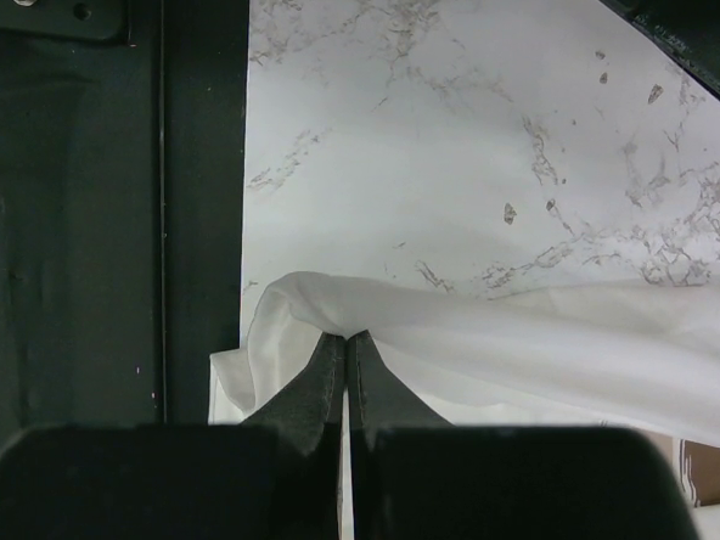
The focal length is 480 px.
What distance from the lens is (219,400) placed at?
0.780ft

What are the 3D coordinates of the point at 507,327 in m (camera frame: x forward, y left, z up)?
(0.262, -0.081, -0.032)

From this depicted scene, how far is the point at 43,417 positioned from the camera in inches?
8.70

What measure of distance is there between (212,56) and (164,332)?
13.0 cm

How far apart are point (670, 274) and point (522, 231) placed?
107mm

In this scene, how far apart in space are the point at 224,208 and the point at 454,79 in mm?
128

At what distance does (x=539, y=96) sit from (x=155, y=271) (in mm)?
211

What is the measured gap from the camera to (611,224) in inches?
10.68

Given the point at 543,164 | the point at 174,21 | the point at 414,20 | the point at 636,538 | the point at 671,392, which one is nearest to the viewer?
the point at 636,538

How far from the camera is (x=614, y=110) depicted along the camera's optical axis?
0.256 m

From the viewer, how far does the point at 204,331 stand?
0.235 meters

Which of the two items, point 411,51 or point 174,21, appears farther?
point 411,51

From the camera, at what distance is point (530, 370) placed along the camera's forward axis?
0.273m

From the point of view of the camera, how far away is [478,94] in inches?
9.38

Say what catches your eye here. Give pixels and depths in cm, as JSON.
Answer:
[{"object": "black rail", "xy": [89, 224], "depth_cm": 20.9}]

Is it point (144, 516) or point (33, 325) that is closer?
point (144, 516)

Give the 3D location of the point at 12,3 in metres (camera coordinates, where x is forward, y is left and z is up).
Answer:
(0.181, 0.134, 0.103)

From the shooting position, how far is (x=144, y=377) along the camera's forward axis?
23.0 cm
